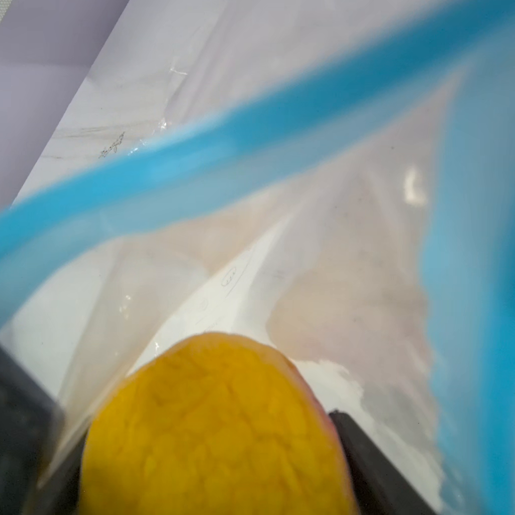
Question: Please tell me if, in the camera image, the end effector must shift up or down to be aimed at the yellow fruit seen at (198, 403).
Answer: Up

